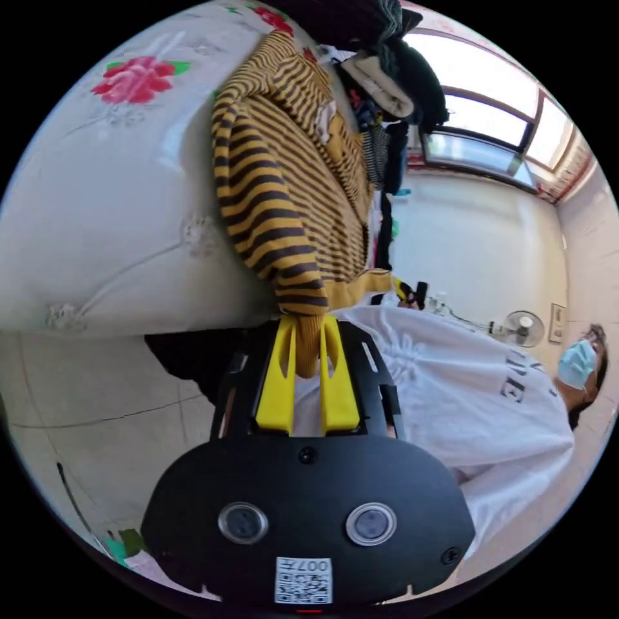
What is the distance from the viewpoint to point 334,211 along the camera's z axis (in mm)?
310

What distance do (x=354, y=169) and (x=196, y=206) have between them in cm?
42.4

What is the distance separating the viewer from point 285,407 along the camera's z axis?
66 mm

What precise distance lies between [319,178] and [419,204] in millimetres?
2220

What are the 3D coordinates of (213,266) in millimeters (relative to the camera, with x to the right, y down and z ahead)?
(-78, -37, 128)

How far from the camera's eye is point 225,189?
9.7 cm

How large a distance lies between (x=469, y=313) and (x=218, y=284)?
222.7cm

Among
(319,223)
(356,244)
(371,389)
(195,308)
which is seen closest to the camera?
(371,389)

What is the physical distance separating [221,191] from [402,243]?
7.223 feet

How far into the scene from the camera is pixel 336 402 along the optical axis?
0.224 ft

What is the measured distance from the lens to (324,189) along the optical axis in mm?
263

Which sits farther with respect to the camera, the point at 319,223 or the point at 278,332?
the point at 319,223

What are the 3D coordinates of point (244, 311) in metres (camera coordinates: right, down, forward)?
(-0.066, -0.002, 0.170)

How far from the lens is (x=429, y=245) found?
1.708 metres

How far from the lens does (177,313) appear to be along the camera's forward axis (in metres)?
0.115

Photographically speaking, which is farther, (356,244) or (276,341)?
(356,244)

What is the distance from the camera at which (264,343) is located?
0.094m

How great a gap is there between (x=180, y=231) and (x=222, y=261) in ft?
0.138

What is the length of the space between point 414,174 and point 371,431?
2.745m

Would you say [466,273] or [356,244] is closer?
[356,244]

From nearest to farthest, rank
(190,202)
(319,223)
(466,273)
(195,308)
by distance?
(190,202) < (195,308) < (319,223) < (466,273)

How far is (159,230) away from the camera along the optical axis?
3.30 inches

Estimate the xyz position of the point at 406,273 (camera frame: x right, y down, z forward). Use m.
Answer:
(1.060, -0.455, 1.855)
